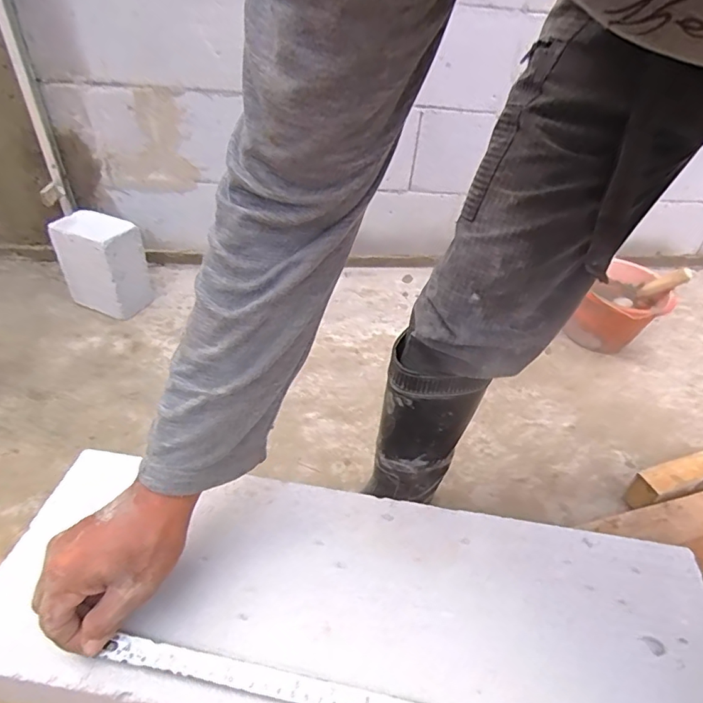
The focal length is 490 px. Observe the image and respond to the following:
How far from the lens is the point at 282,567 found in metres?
0.415

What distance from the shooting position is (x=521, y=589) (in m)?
0.411

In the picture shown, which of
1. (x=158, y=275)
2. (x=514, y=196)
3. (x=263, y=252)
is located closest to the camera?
(x=263, y=252)

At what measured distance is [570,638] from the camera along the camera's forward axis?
382 millimetres

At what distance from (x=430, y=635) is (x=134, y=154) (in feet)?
3.983

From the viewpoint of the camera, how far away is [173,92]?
112.9cm

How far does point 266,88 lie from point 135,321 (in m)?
1.040

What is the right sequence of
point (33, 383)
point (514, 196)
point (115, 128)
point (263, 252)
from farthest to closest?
point (115, 128)
point (33, 383)
point (514, 196)
point (263, 252)

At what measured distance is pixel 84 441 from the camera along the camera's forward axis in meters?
0.892

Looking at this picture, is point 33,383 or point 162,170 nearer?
point 33,383

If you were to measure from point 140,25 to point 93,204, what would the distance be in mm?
414

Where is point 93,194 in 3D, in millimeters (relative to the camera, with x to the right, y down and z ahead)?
(-631, -382, 1236)

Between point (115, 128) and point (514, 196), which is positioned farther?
point (115, 128)

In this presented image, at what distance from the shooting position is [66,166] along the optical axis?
1.189 meters

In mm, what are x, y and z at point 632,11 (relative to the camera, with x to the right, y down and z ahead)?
(126, -152, 223)

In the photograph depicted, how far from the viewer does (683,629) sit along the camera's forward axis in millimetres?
393

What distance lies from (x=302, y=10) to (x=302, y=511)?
384mm

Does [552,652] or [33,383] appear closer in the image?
[552,652]

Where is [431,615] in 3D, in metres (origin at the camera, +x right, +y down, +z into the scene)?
(0.065, 0.215, 0.389)

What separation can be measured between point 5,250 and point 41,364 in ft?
1.454

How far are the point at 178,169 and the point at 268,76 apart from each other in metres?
1.107

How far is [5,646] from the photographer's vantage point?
1.185 ft

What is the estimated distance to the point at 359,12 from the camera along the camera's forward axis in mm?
205
